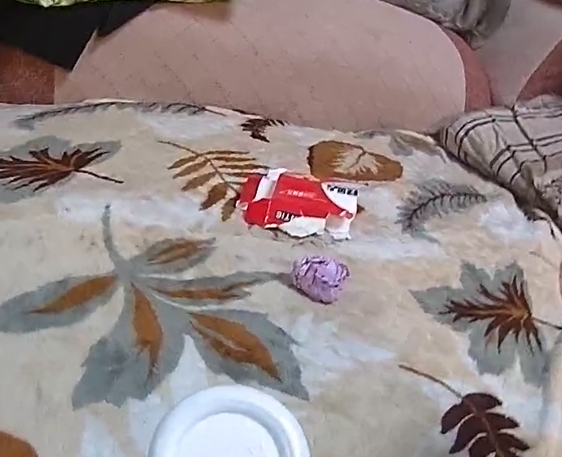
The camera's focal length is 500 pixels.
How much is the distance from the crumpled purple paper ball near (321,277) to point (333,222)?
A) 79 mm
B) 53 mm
A)
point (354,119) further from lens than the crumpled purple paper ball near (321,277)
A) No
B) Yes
B)
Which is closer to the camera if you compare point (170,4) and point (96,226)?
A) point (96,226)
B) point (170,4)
A)
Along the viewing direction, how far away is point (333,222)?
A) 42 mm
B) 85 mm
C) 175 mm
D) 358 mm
D)
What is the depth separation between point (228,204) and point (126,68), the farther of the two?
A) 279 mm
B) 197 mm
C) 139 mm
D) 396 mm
B)
